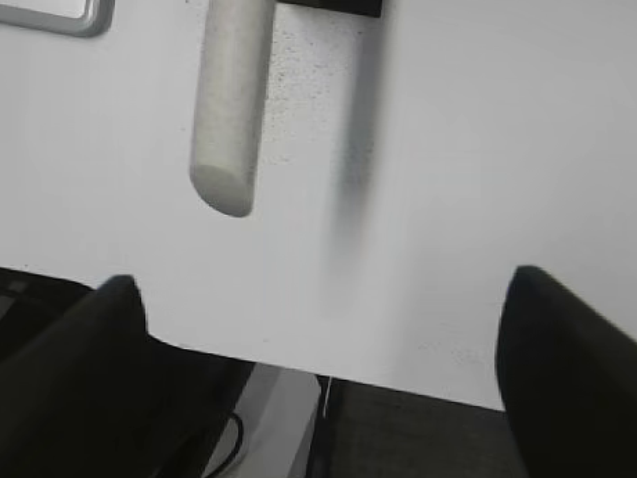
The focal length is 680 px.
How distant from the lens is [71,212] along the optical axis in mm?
358

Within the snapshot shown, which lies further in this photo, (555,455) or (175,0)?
(175,0)

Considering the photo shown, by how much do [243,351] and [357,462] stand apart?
842mm

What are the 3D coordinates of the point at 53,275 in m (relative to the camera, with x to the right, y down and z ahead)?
(-0.139, 0.018, 0.364)

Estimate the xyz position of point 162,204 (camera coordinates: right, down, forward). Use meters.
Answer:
(-0.081, -0.018, 0.354)

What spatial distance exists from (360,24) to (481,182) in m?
0.100

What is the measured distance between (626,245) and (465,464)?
2.875 ft

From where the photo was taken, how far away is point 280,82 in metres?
0.340

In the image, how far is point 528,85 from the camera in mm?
332

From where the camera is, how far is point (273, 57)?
339 mm

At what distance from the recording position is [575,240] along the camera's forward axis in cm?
34.2

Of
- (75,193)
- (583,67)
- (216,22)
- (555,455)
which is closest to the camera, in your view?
(555,455)

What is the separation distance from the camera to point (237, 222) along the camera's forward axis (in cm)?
35.3

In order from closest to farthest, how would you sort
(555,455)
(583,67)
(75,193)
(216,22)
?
(555,455)
(216,22)
(583,67)
(75,193)

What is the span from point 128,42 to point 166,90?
3.1 cm

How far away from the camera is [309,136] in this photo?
0.343m

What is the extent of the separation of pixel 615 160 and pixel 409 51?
0.116 m

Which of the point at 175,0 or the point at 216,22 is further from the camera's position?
the point at 175,0

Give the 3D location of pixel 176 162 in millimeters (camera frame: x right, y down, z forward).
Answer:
(-73, -39, 350)

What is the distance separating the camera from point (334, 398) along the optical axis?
3.708 ft

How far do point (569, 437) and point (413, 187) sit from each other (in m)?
0.254

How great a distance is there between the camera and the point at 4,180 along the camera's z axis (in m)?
0.358

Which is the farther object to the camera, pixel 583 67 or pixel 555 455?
pixel 583 67
